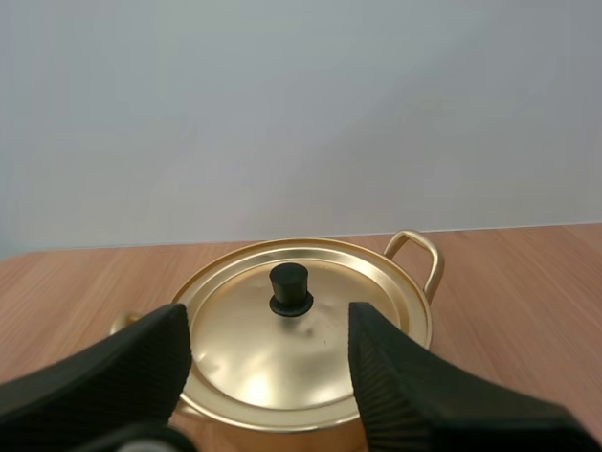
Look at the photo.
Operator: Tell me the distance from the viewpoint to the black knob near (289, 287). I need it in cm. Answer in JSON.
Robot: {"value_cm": 22.0}
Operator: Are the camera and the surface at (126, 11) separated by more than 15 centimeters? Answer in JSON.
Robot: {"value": true}
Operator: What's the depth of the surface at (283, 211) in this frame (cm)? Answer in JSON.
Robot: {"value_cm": 43.0}
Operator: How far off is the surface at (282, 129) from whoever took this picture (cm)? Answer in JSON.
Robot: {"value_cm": 38.2}
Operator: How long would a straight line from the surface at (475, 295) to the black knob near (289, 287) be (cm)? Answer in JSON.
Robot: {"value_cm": 20.7}
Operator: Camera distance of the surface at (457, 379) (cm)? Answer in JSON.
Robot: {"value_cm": 6.6}
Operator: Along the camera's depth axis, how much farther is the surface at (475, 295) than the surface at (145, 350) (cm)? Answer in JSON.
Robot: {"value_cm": 24.7}
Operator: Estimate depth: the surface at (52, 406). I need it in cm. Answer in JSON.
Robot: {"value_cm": 6.2}
